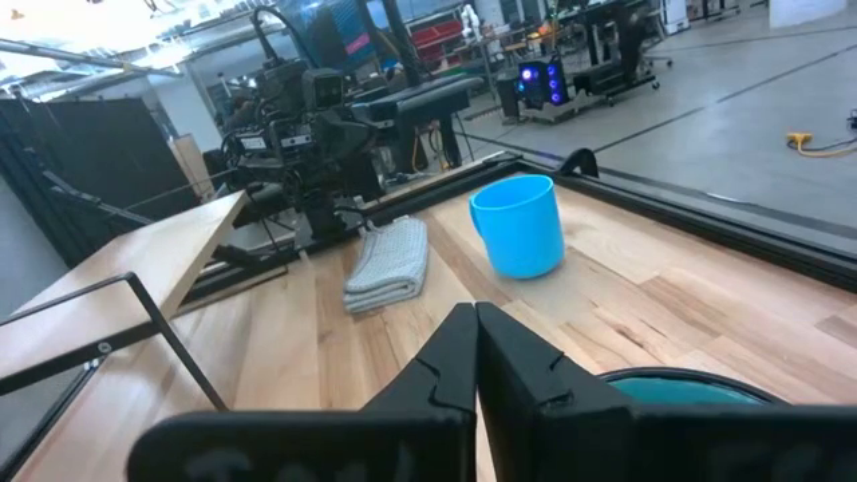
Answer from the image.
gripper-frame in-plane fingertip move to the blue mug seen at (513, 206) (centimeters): right: 7; down: 6
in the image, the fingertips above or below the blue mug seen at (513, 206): below
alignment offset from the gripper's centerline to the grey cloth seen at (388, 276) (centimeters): left: 6; down: 16
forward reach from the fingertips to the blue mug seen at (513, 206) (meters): 0.31
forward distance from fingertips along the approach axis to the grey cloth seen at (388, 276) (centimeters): 37
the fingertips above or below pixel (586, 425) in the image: above
